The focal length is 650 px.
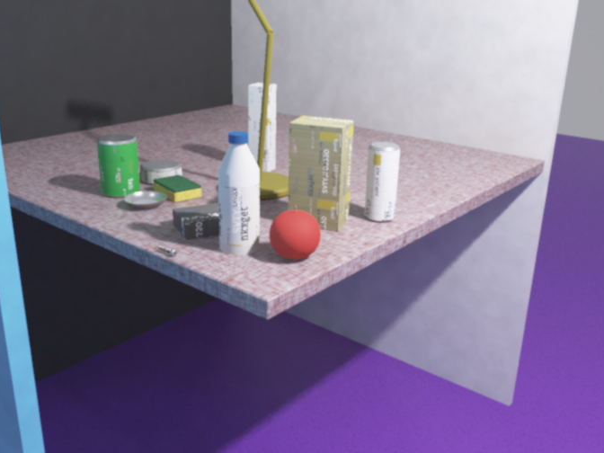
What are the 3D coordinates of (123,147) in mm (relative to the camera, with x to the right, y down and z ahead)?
(-333, -147, 1206)

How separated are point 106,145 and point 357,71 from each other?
88.4cm

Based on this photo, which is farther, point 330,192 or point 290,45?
point 290,45

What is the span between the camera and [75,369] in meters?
1.93

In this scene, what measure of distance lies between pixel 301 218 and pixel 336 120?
0.22m

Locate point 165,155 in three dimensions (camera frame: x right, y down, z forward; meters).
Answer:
(-0.324, -0.168, 1.543)

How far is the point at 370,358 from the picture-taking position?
6.668ft

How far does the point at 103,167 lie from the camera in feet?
4.00

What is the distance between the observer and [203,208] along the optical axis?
3.614 ft

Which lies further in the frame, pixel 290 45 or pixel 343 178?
pixel 290 45

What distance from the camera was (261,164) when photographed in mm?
1278

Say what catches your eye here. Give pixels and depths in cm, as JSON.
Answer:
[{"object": "box", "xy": [197, 220], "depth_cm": 104.8}, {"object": "can", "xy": [381, 182], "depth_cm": 111.6}]

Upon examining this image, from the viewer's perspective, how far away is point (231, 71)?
216.1 centimetres

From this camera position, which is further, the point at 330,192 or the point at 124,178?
the point at 124,178

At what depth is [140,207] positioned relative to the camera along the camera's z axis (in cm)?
116.6

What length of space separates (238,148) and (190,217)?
171 mm

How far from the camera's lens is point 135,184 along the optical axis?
1.25 meters

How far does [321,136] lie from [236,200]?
0.19m
